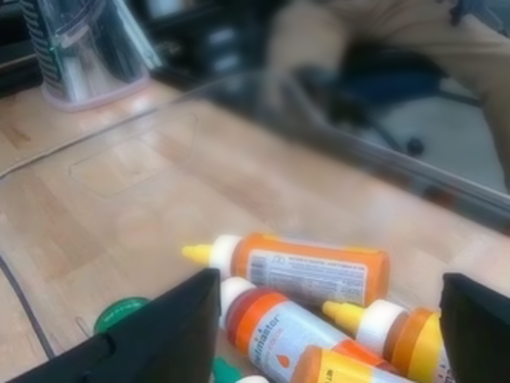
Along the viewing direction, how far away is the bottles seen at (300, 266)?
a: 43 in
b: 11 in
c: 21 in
b
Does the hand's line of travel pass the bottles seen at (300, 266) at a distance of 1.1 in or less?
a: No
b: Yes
a
